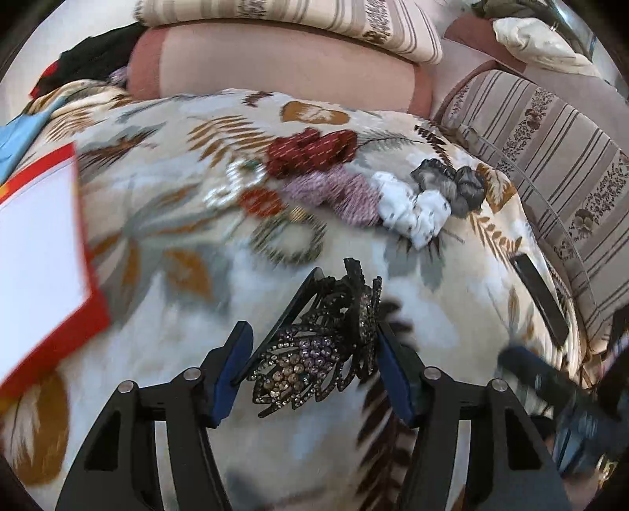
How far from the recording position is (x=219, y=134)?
25.7 centimetres

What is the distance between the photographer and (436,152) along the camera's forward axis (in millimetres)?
410

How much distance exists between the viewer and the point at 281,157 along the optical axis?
0.612 ft

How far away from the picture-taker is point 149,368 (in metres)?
0.10

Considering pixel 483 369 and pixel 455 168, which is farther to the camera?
pixel 455 168

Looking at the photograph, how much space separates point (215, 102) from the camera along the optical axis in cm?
32.4

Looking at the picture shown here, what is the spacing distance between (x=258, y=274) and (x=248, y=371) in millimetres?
81

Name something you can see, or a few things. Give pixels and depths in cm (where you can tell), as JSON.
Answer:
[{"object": "leopard bracelet", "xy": [289, 238]}, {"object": "pearl necklace", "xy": [235, 181]}, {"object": "leaf-print blanket", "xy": [451, 314], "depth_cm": 18.2}, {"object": "red bead bracelet", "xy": [261, 200]}]

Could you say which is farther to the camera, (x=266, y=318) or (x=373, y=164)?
(x=373, y=164)

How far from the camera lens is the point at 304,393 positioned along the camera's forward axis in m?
0.09

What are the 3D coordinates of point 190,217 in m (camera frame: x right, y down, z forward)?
(-0.098, -0.037, 0.173)

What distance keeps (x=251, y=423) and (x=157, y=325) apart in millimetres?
78

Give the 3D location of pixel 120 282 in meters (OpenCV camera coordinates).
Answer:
(-0.131, 0.013, 0.125)

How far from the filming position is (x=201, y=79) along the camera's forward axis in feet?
1.18

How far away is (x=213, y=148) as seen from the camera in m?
0.24

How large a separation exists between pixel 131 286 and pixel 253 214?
11.2cm

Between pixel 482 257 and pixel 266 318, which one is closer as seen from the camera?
pixel 266 318

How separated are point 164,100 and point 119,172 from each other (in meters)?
0.27
